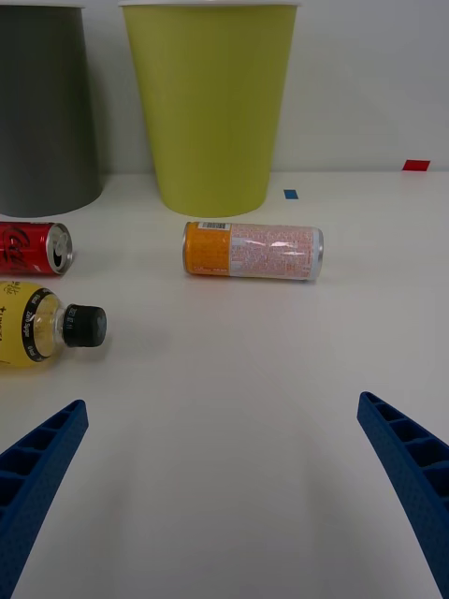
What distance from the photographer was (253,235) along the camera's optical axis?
1.144 ft

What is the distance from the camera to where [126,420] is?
24.7 cm

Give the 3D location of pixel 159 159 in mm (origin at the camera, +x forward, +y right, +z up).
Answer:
(476, -83, 183)

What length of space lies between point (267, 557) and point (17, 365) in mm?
209

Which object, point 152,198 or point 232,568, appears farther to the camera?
point 152,198

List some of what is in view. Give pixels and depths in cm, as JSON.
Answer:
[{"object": "slim can", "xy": [254, 250], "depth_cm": 34.6}]

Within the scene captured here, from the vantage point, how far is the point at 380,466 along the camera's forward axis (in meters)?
0.22

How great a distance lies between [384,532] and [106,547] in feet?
0.48

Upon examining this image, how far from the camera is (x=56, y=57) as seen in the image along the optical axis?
40.3 cm

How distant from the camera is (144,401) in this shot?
0.26m

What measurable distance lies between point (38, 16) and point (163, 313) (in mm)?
329

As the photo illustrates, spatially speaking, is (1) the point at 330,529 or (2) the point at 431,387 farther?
(2) the point at 431,387

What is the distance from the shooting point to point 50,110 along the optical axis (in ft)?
1.40

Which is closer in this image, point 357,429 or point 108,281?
point 357,429

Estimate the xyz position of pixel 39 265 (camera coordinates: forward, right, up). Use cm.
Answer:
(36.1, -18.1, 3.5)

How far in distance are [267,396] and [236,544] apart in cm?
9.7

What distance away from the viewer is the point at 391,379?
0.898 feet

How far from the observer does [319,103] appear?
0.57 meters
